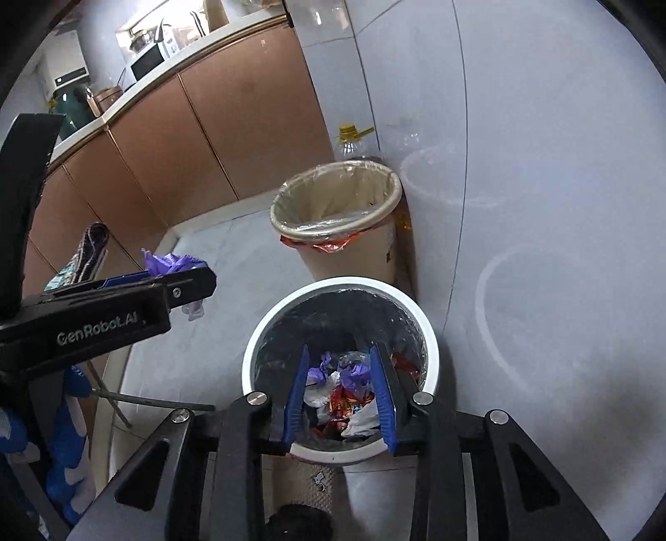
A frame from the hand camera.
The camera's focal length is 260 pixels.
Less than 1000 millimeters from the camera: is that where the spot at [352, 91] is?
Yes.
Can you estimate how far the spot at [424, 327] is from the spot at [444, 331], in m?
0.078 meters.
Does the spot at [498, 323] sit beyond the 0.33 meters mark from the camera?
No.
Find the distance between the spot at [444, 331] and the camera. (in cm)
34.4 centimeters.
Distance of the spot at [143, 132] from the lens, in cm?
68.0 centimeters.
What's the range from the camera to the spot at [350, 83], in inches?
21.2 inches.
